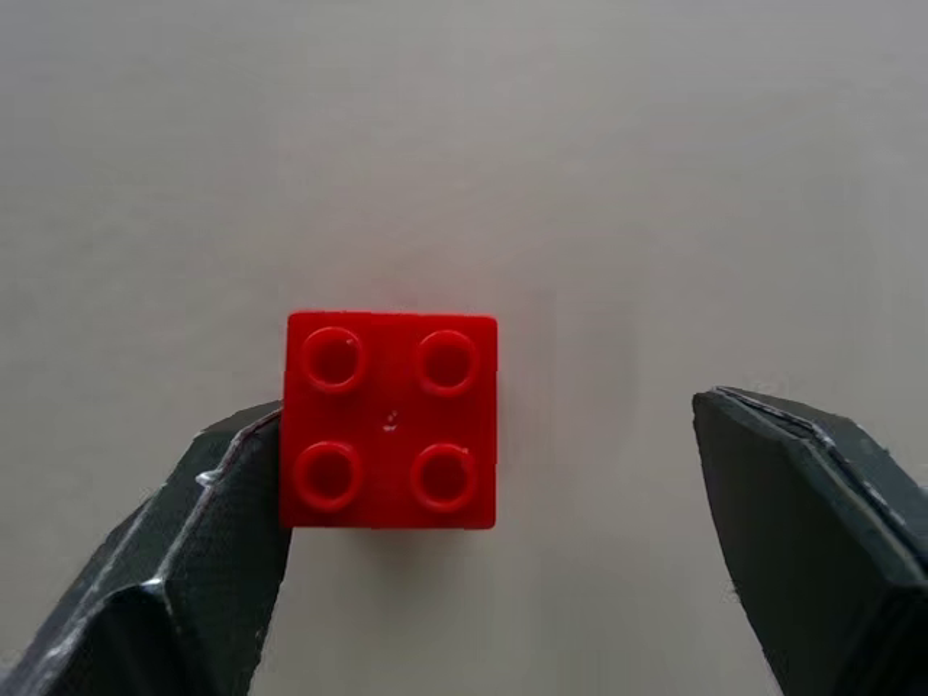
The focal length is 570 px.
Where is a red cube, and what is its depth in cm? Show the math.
Location: (392, 422)
Endpoints: (282, 418), (496, 421)
Span in pixels = sqrt((496 - 282)^2 + (421 - 418)^2) = 214 px
True span ≈ 3.2 cm
Depth = focal length * true span / span in pixels = 570 * 3.2 / 214 = 8.5 cm
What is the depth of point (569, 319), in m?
0.121
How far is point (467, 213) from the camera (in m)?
0.121
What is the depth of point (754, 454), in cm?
7.6
